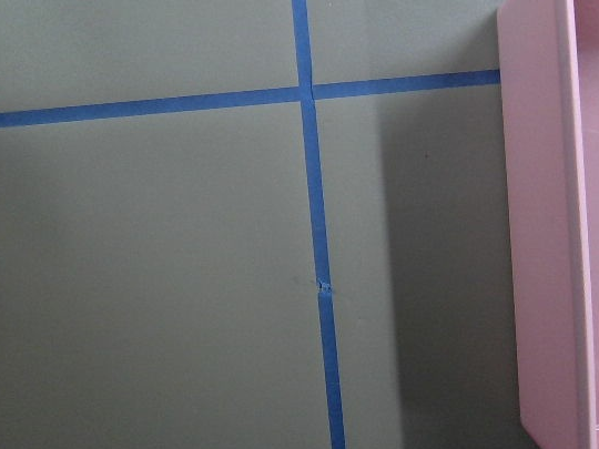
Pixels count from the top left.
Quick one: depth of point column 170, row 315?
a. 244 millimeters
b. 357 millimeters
b. 357 millimeters
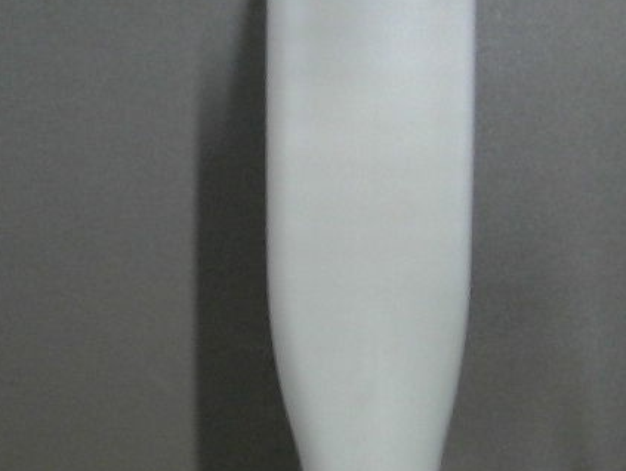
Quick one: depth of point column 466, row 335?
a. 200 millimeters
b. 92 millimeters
a. 200 millimeters
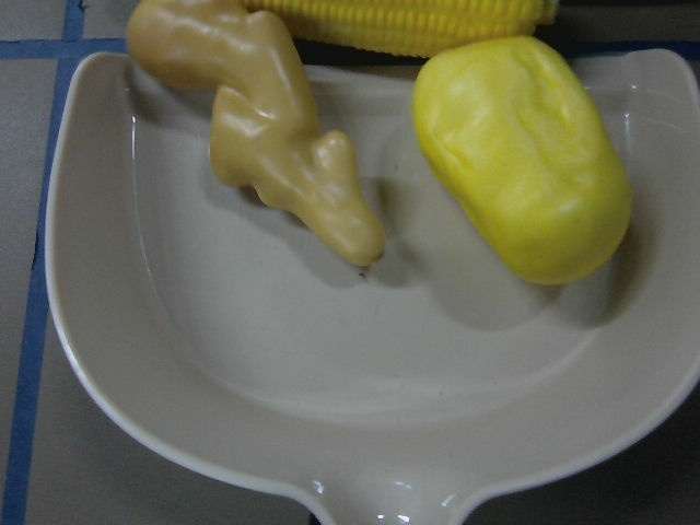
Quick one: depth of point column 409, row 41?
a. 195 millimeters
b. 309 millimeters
a. 195 millimeters
